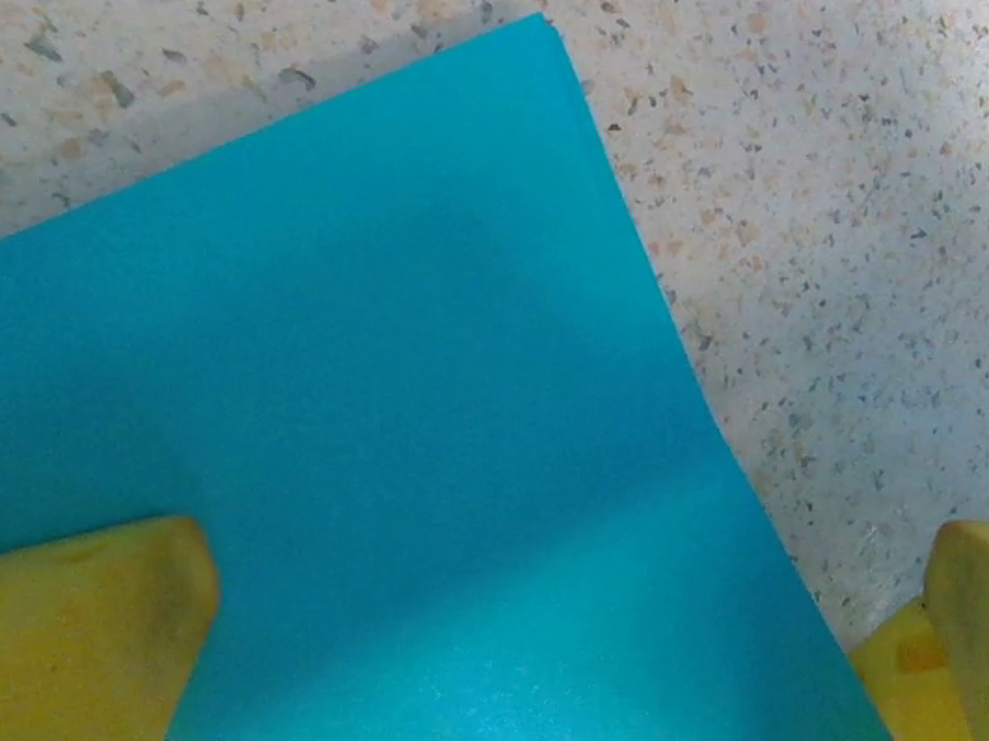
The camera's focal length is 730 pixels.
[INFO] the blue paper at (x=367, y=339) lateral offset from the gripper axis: Left by 1.1 in
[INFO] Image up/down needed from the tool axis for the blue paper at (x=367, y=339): Up
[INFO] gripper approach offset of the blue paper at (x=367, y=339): 0.8 in
